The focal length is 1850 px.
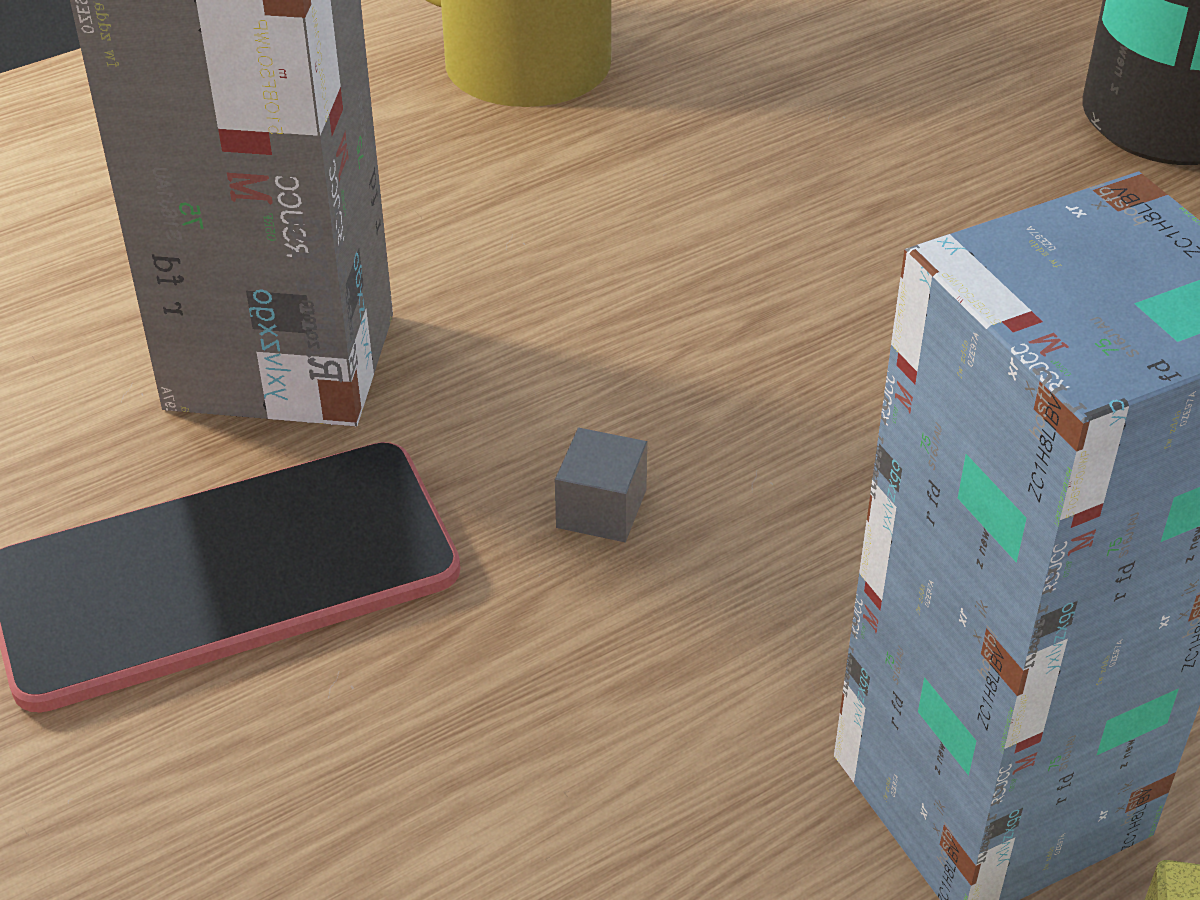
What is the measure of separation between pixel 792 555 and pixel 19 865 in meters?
0.27

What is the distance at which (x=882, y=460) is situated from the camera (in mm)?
485

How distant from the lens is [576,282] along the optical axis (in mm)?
751

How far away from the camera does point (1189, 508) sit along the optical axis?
0.44 metres

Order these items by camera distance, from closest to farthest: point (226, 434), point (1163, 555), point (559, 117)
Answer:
point (1163, 555) < point (226, 434) < point (559, 117)

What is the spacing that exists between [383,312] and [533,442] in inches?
3.36

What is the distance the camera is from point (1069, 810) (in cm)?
51.7

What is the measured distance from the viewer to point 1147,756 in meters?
0.52

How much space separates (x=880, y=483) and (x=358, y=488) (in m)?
0.23

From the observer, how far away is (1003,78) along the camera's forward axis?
860mm

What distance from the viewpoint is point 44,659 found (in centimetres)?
59.7

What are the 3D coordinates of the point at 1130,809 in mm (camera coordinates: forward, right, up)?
(536, 154, -104)

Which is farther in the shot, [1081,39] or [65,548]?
[1081,39]

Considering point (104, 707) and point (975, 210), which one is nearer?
point (104, 707)

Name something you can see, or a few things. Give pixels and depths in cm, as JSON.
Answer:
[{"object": "box", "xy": [1033, 544], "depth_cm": 43.0}]

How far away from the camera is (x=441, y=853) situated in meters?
0.55

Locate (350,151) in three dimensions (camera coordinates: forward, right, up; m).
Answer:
(0.641, -0.087, 0.104)

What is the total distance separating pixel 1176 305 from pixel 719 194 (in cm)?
38.7
